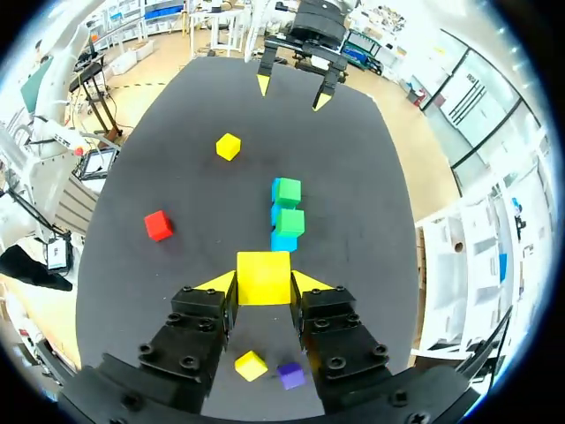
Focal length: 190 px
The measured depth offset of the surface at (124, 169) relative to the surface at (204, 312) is 206 mm.
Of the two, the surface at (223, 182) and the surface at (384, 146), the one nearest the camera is the surface at (223, 182).
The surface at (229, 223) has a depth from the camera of 275 mm.
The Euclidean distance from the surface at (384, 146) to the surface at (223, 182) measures 439 mm.
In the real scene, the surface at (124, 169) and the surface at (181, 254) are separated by 207 mm, point to point.
